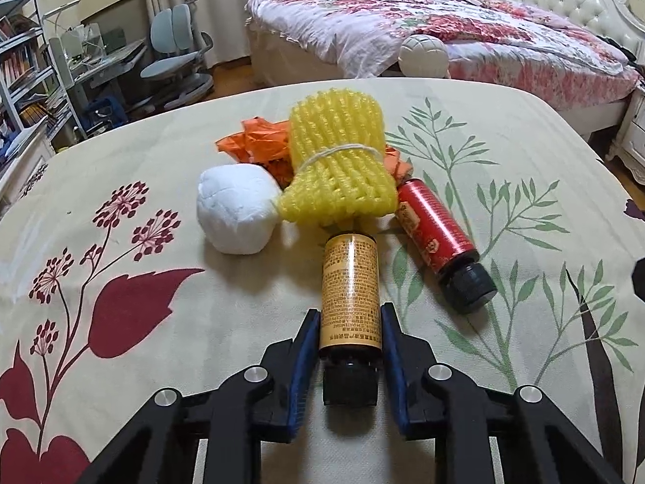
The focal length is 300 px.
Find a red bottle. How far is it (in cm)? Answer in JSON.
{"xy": [442, 243], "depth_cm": 12.9}
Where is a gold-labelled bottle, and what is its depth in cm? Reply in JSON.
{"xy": [349, 352], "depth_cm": 10.0}
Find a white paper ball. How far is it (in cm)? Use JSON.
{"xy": [237, 212], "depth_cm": 12.7}
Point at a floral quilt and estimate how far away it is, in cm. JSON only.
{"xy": [499, 41], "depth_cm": 56.1}
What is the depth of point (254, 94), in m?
0.295
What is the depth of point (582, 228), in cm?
16.0
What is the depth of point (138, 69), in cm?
175.0
